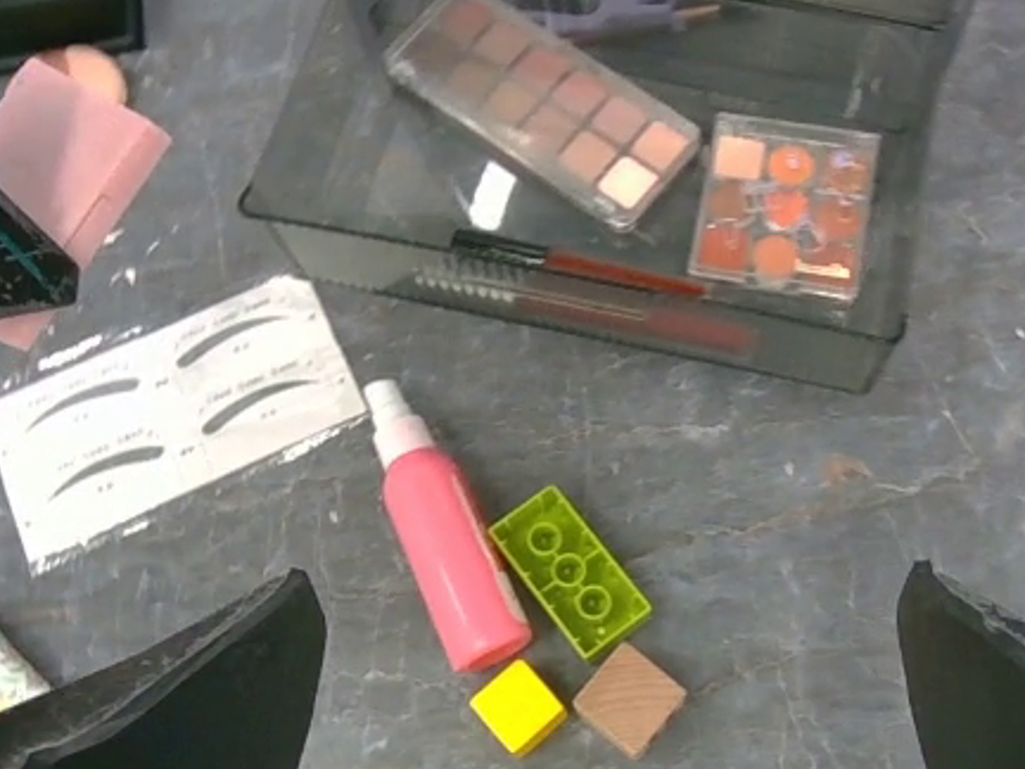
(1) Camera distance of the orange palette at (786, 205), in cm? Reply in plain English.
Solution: The estimated depth of the orange palette at (786, 205) from the camera is 40.2cm.
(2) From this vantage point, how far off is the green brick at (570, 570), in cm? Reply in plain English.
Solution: From the viewpoint of this photo, the green brick at (570, 570) is 40.6cm away.
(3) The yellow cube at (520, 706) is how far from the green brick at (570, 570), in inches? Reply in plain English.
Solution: The straight-line distance between the green brick at (570, 570) and the yellow cube at (520, 706) is 2.3in.
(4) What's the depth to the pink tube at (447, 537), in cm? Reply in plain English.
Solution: The depth of the pink tube at (447, 537) is 39.0cm.
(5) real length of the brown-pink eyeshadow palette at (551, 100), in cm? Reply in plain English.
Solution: The actual length of the brown-pink eyeshadow palette at (551, 100) is close to 12.8cm.
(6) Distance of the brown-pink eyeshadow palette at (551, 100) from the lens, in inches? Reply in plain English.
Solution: The brown-pink eyeshadow palette at (551, 100) is at a depth of 16.6in.
